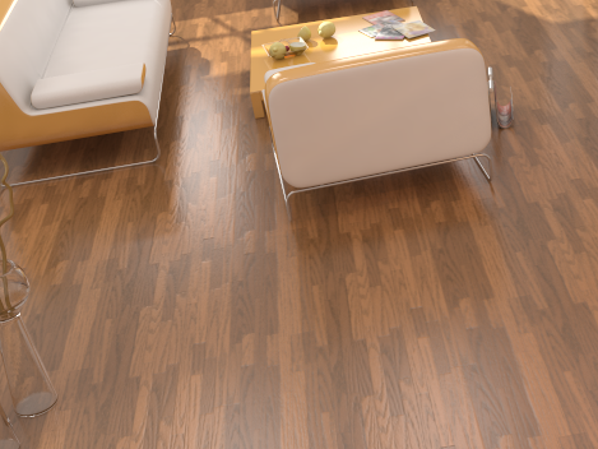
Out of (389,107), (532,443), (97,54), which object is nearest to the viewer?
(532,443)

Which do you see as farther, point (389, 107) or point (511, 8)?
point (511, 8)

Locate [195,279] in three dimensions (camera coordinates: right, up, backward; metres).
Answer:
(-0.41, -0.22, -4.59)

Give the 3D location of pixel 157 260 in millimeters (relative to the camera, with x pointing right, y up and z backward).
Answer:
(-584, -151, -4786)

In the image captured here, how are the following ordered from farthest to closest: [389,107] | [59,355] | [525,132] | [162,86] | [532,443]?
[162,86]
[525,132]
[389,107]
[59,355]
[532,443]

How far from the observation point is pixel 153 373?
4.06 metres

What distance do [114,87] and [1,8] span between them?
1009 millimetres

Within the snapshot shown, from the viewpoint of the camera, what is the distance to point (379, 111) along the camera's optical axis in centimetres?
465

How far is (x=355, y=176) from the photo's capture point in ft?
15.7

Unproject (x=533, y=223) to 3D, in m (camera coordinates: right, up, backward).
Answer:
(0.95, 0.00, -4.53)

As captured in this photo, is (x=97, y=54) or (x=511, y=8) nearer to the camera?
(x=97, y=54)

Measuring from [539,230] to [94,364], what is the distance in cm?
179

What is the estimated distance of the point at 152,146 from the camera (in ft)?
19.3

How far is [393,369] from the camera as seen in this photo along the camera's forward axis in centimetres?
383

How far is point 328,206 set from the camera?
4.97 metres

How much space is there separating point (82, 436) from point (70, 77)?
240cm

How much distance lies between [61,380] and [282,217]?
4.15 feet

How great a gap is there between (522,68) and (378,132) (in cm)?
165

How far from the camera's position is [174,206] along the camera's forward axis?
522cm

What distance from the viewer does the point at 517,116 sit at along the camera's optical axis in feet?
17.9

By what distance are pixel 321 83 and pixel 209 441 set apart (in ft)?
5.24

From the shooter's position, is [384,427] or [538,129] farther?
[538,129]

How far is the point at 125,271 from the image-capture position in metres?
4.76
